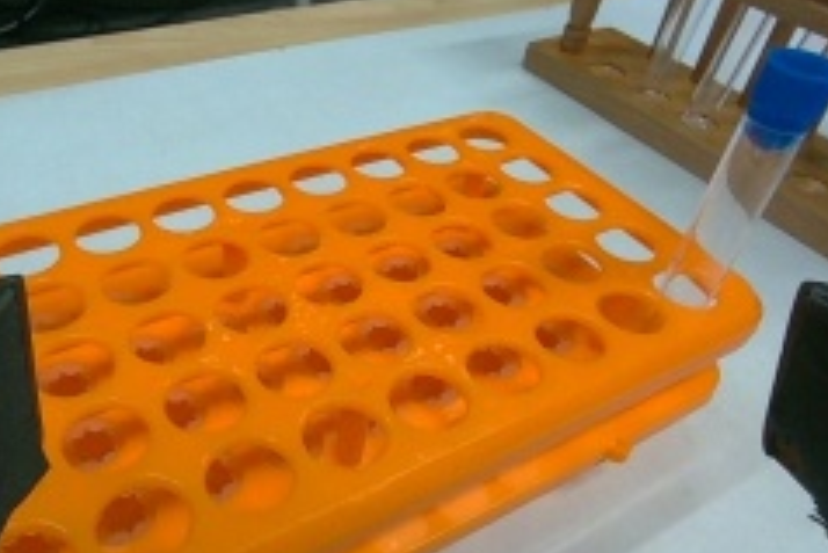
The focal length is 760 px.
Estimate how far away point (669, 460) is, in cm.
22.5
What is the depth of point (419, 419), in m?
0.172
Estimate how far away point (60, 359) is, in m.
0.176
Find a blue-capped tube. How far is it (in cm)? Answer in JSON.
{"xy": [798, 81], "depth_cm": 16.2}
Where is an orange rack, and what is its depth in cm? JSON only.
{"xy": [360, 332], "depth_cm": 19.2}
